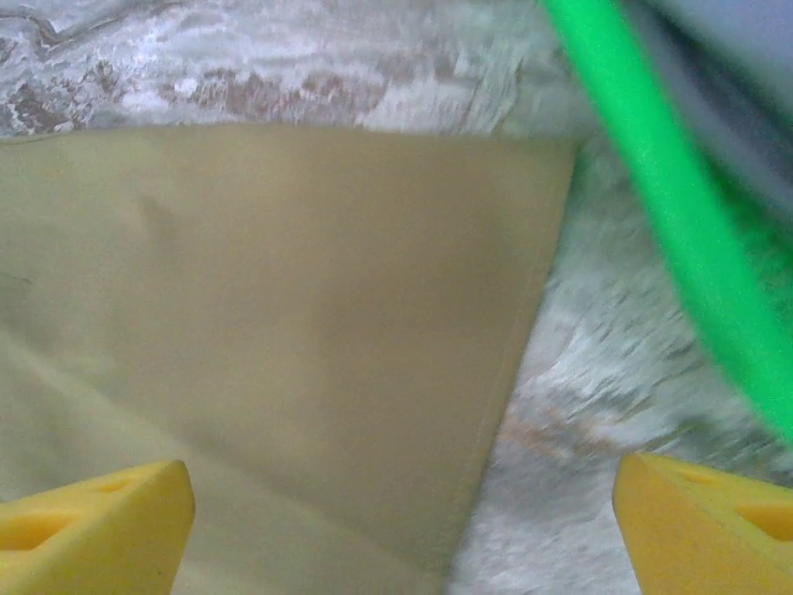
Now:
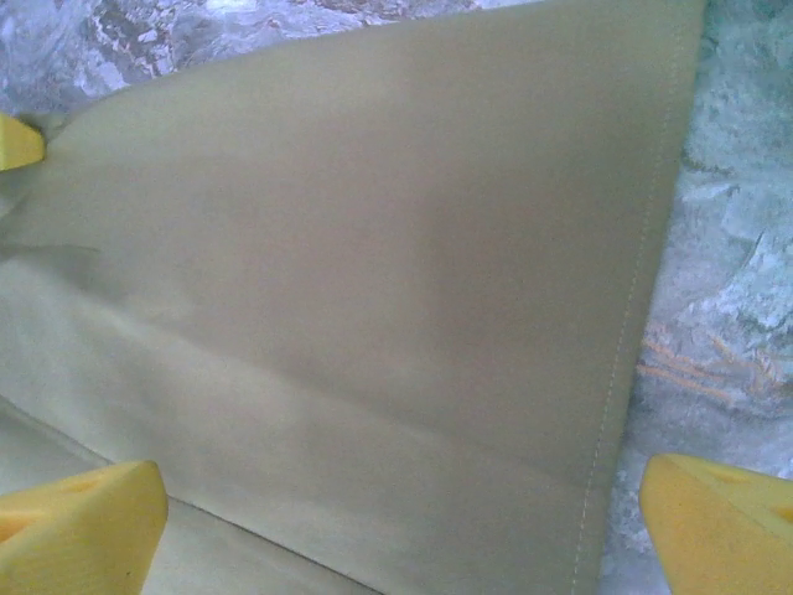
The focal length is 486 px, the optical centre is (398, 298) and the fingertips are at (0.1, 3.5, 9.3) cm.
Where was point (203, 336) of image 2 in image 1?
[116, 395]
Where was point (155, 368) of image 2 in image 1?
[69, 419]
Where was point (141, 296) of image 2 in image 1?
[63, 345]
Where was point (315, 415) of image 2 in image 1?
[213, 480]
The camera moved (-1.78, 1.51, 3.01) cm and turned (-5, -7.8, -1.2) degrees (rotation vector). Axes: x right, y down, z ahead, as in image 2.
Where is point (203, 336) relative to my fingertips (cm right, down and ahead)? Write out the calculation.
Same point in image 1: (116, 395)
Lens distortion: small
With the camera's turn undone = (116, 395) rotated by (5, 7.8, 1.2) degrees = (200, 342)
Parallax in y = 342 - 336 = 6 px, too small to triangulate
Estimated depth ≈ 23.3 cm
Right of the camera = (x - centre x) · depth / focal length = (203 - 398) · 23.3 / 486 = -9.3 cm
Down from the camera = (y - centre y) · depth / focal length = (336 - 298) · 23.3 / 486 = 1.8 cm
From the fingertips = (right, down, depth) - fingertips = (-9.3, 1.8, 23.3) - (0.1, 3.5, 9.3) = (-9.4, -1.7, 14.0) cm
Between the fingers? no
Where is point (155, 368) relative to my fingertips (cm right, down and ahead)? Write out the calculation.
Same point in image 1: (69, 419)
Lens distortion: too large to triangulate
Estimated depth ≈ 24.1 cm
Right of the camera ≈ -12.2 cm
Down from the camera ≈ 3.5 cm
From the fingertips = (right, down, depth) - fingertips = (-12.2, 3.5, 24.1) - (0.1, 3.5, 9.3) = (-12.3, 0.0, 14.8) cm
Between the fingers? no
